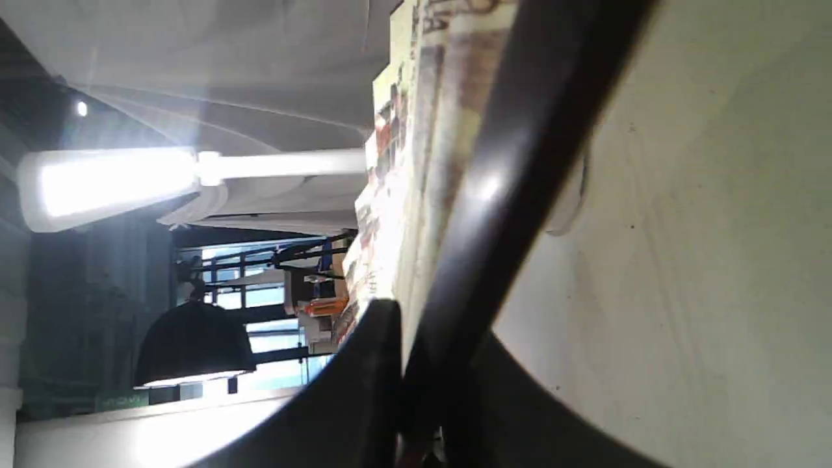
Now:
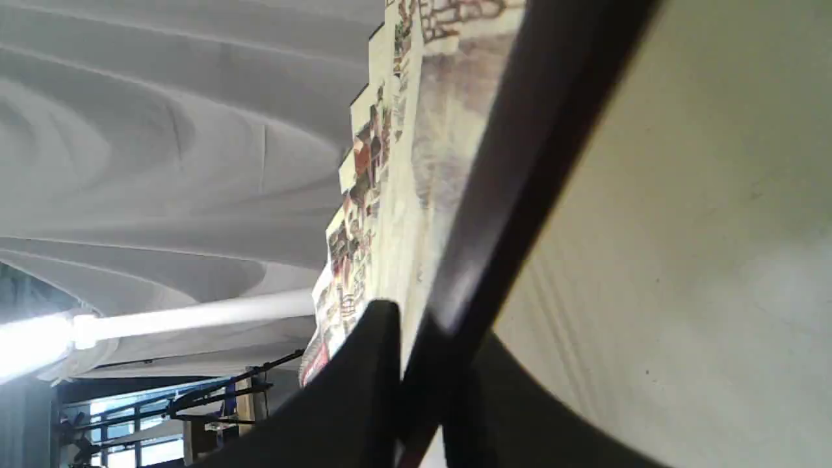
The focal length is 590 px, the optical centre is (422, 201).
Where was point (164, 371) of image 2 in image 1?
[268, 225]
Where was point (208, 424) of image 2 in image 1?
[307, 276]
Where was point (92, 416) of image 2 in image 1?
[204, 260]
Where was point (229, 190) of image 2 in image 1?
[330, 50]
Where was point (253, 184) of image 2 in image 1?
[354, 46]
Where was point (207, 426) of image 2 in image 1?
[306, 278]
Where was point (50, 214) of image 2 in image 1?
[161, 67]
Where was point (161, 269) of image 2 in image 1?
[265, 129]
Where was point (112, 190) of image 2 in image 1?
[218, 45]
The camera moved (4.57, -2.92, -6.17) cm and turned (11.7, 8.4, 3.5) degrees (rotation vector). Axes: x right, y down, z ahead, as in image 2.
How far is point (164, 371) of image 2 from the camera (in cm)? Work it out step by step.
Same point in image 1: (268, 225)
Lens distortion: small
Corrected for the turn = (268, 225) rotated by (-11.7, -8.4, -3.5) degrees = (170, 366)
Shift in x = 170 − 164 = 6 px, too small to triangulate
Depth by eye ≈ 293.5 cm
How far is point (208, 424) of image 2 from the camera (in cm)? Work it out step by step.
Same point in image 1: (307, 276)
Lens distortion: small
Corrected for the turn = (307, 276) rotated by (-11.7, -8.4, -3.5) degrees = (214, 420)
Shift in x = 214 − 208 = 6 px, too small to triangulate
Depth by eye ≈ 316.8 cm
